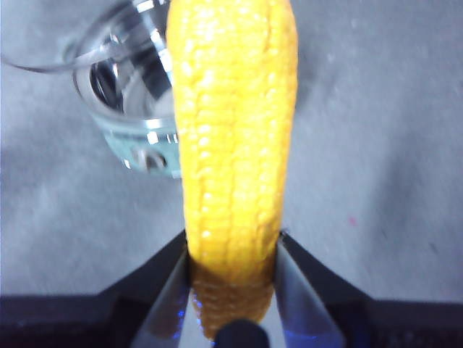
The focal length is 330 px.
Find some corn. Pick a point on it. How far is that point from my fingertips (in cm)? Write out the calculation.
Where the fingertips would meet: at (236, 236), depth ≈ 13.4 cm
Corn: at (233, 144), depth ≈ 9.2 cm
Ahead = object depth - fingertip depth = 9.2 - 13.4 = -4.2 cm
Right of the fingertips ≈ -0.1 cm
Down from the fingertips ≈ -3.4 cm
Total distance = sqrt(ahead^2 + right^2 + down^2) = sqrt((-4.2)^2 + (-0.1)^2 + (-3.4)^2) = 5.4 cm
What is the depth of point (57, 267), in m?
0.42
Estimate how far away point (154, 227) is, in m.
0.43
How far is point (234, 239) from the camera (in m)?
0.10
